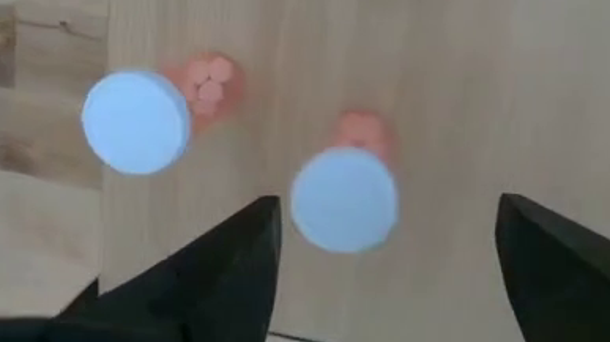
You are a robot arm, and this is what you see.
lateral move to align with the small bottle at (150, 109) (cm; positive means right): -6
the small bottle at (150, 109) observed depth (cm): 13
